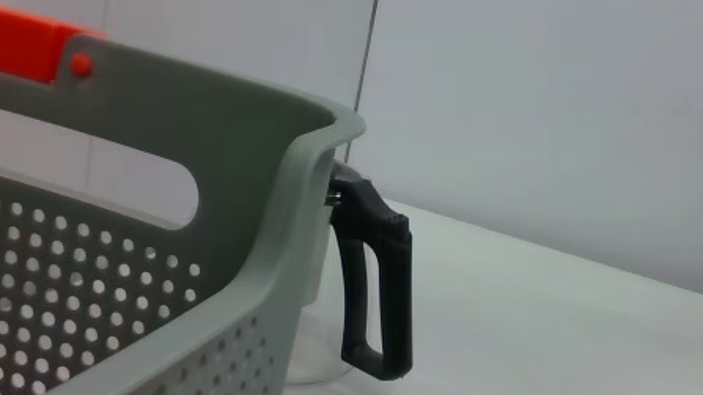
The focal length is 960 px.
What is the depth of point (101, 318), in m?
0.371
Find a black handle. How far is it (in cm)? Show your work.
Location: (360, 216)
Edge pixels: (367, 179), (383, 380)
Apparent size = sqrt((383 - 367)^2 + (380 - 179)^2) = 202 px
Physical size ≈ 10.9 cm
Depth = focal length * physical size / apparent size = 960 * 10.9 / 202 = 51.8 cm
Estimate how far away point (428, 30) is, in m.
0.900
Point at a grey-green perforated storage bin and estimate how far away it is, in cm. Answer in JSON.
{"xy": [40, 326], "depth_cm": 38.0}
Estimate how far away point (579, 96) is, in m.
0.874
